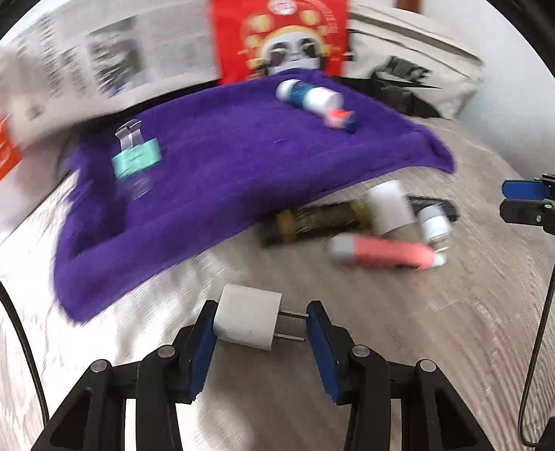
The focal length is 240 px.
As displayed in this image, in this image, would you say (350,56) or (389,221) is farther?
(350,56)

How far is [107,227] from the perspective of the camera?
13.7cm

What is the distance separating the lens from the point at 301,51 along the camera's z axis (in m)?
0.291

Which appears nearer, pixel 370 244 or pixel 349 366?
pixel 349 366

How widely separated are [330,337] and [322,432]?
0.201 ft

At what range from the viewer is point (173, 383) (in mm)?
57

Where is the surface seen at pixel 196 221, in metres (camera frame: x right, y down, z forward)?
(-0.046, -0.003, 0.129)

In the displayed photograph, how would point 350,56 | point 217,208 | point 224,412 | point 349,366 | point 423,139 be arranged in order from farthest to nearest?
point 350,56 > point 423,139 > point 217,208 > point 224,412 > point 349,366

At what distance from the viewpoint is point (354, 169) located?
0.582ft

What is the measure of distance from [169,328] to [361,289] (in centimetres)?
12.0

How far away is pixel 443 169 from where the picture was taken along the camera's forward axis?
22.4 centimetres

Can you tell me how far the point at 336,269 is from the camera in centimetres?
14.5

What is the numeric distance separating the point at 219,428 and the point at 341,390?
75 millimetres

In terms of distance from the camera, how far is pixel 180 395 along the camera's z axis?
55 millimetres

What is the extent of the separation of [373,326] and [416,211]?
103mm

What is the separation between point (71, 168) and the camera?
22.4cm

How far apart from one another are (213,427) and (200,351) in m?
0.057

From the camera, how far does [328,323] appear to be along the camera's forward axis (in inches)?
3.55

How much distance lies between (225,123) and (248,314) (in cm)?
23.0

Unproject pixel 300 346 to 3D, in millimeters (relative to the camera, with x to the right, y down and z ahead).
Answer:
(13, 65, 114)

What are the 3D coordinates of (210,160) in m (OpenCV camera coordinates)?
(-0.062, -0.062, 0.208)

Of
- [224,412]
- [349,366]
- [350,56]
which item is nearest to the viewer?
[349,366]
